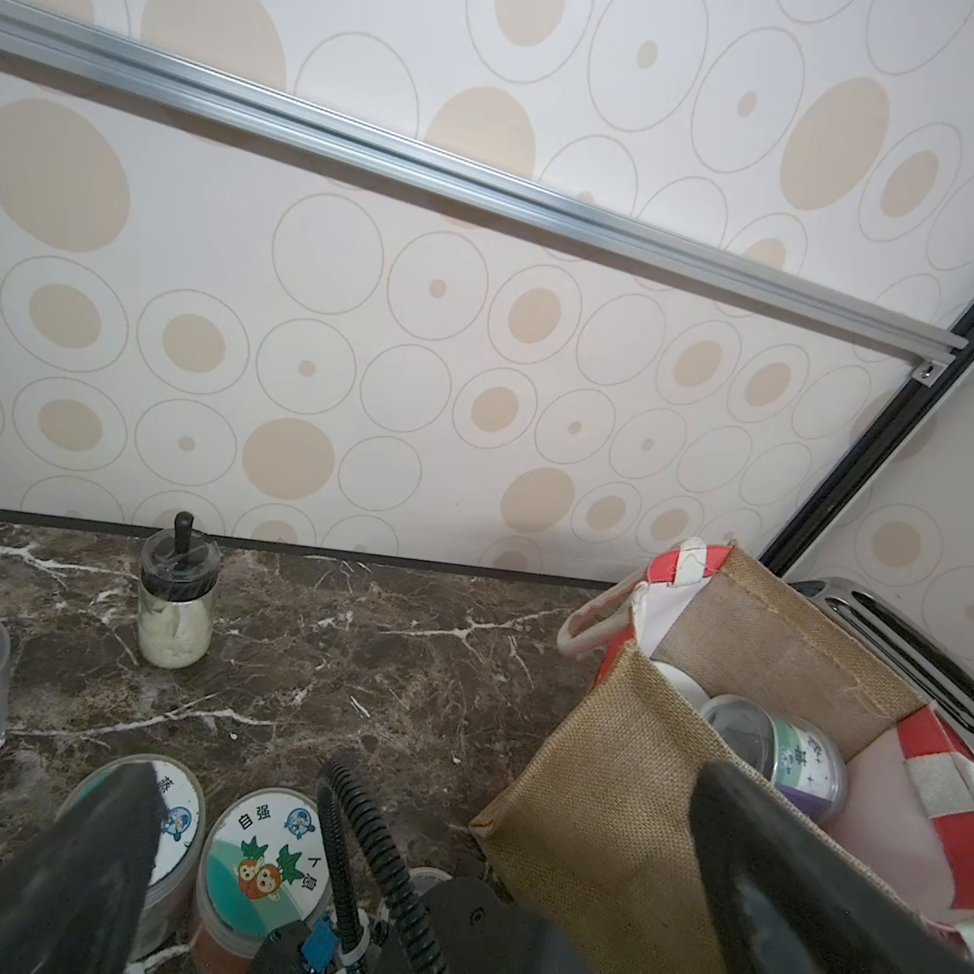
How far ahead of your fingertips is the canvas bag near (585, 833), counting only the way the gripper faces?
=> 0.176 meters.
sideways + vertical offset from gripper axis to the canvas bag
=> 0.113 meters to the right and 0.290 meters down.
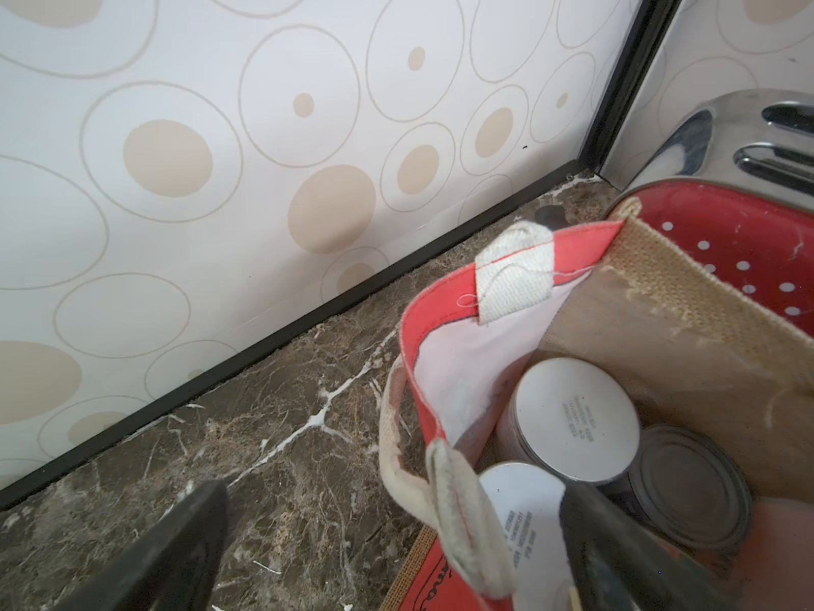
How far ahead of your fingertips is the white-lidded jar near (567, 425), counting only the way the gripper faces?
=> 0.117 meters.
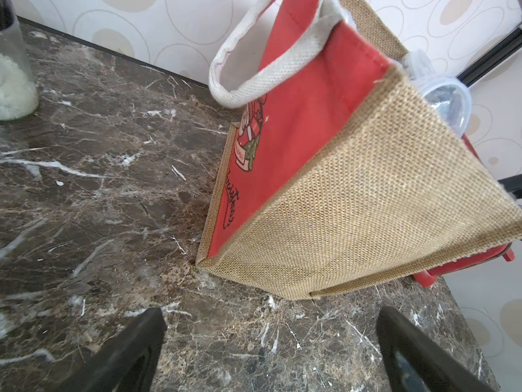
How far ahead of your fingertips is the white handle near (308, 46), counting only the way the gripper faces?
=> 0.088 meters.
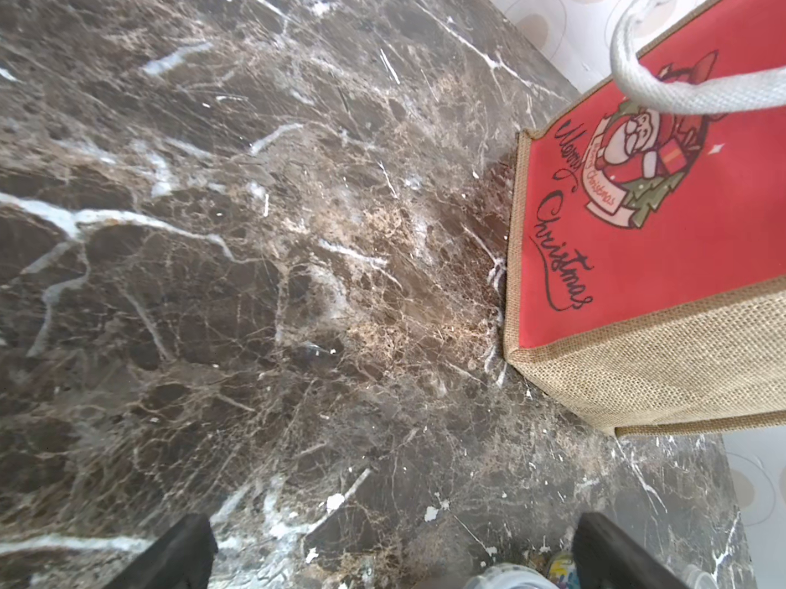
How far ahead of your fingertips is the bag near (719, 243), counting only the way the gripper faces?
=> 0.141 meters.
